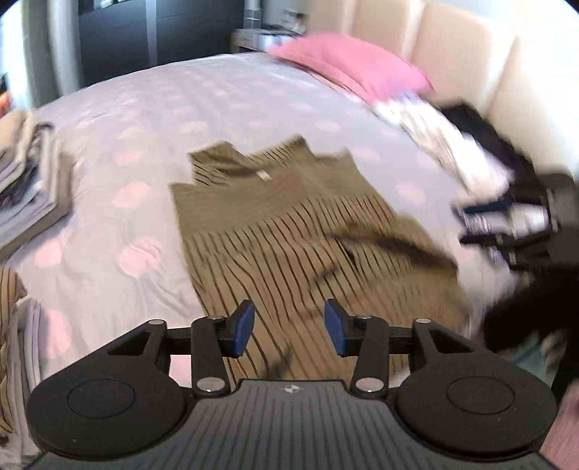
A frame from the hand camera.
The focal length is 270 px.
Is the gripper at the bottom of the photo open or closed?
Open
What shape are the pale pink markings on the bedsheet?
Round dots
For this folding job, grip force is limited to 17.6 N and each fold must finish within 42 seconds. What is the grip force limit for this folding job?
17.6 N
If you measured from the camera, would the point at (134, 46) or the point at (186, 291) be closer?
The point at (186, 291).
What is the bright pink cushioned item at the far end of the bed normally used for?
It is used for resting your head on while lying down.
